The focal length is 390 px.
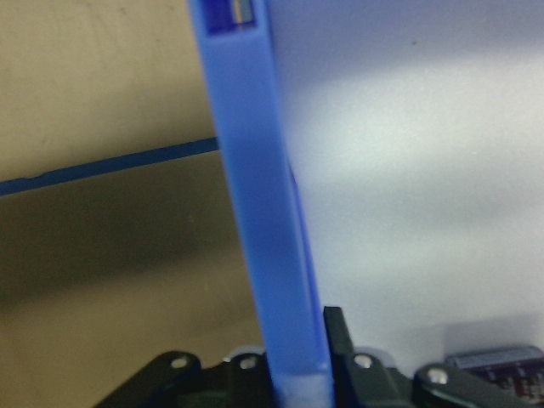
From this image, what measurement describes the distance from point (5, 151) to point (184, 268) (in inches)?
5.99

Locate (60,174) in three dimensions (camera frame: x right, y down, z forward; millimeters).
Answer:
(-156, -22, 286)

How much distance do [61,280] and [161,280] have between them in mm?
76

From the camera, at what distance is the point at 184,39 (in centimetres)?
27.4

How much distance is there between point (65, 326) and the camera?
1.034 feet

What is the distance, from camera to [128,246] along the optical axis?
305 mm

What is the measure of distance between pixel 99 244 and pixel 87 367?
4.33 inches

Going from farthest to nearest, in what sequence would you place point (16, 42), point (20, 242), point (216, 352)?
point (216, 352)
point (20, 242)
point (16, 42)

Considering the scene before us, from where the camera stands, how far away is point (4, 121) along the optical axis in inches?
10.76

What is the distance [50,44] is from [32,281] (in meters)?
0.176

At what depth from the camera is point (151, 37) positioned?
0.889ft

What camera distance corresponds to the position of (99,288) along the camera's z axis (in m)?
0.311

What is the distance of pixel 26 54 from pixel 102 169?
89mm

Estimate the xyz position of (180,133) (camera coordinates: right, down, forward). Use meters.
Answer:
(-0.070, -0.052, 0.289)

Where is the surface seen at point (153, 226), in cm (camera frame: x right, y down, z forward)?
(-9.4, 1.7, 30.3)

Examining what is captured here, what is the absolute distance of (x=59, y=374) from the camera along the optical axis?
12.80 inches

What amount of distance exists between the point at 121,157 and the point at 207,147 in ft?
0.206

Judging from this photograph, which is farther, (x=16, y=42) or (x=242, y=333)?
(x=242, y=333)

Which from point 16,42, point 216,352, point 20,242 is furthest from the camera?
point 216,352

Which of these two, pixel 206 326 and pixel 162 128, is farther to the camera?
pixel 206 326

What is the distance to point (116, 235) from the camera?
30.2 centimetres

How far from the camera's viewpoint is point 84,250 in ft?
0.990

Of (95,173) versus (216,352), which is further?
(216,352)
